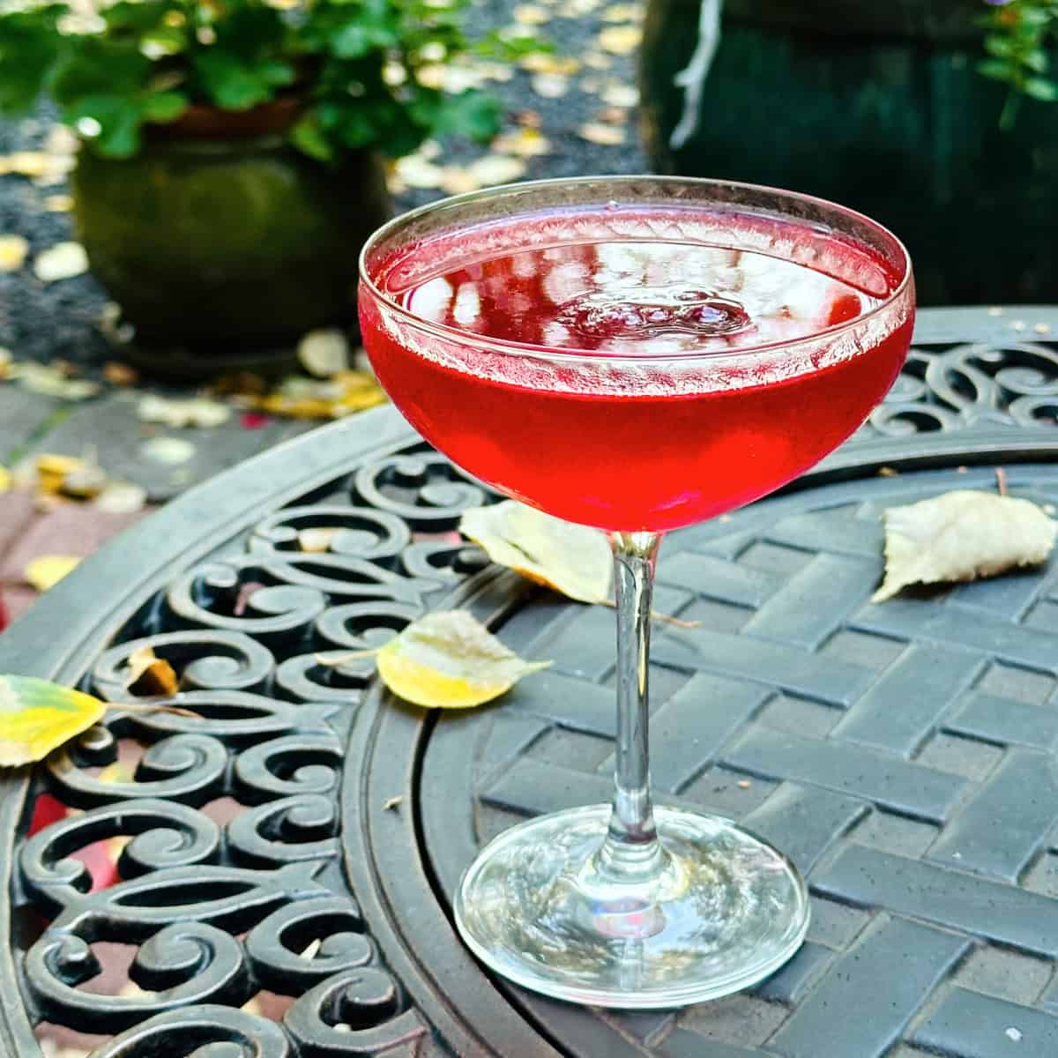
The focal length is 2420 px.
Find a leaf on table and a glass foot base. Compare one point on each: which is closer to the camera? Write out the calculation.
Leaf on table: at (450, 662), depth ~ 52.0 cm
Glass foot base: at (633, 922), depth ~ 47.2 cm
Depths: 47.2 < 52.0
Closer: glass foot base
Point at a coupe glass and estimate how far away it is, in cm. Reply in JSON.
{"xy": [633, 488], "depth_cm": 42.7}
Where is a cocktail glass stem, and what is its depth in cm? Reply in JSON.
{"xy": [631, 716], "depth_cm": 46.4}
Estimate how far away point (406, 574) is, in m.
0.577
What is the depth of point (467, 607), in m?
0.554
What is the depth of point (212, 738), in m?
0.512
